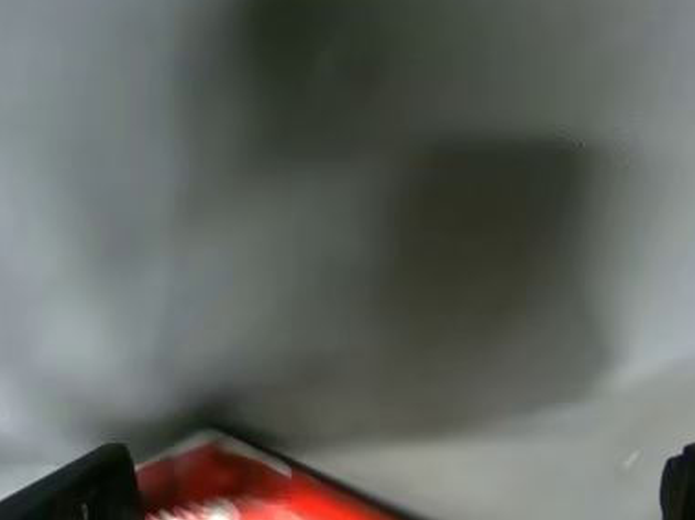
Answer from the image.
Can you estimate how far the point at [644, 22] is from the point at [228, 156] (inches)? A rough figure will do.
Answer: ~2 in
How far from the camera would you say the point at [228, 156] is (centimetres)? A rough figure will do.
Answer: ~7 cm
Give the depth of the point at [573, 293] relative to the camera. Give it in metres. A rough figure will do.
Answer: ~0.09 m
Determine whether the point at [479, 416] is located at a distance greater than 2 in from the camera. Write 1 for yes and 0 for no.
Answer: 1
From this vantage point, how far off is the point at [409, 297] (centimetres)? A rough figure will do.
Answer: ~9 cm
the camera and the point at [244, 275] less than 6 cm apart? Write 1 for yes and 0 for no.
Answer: 0
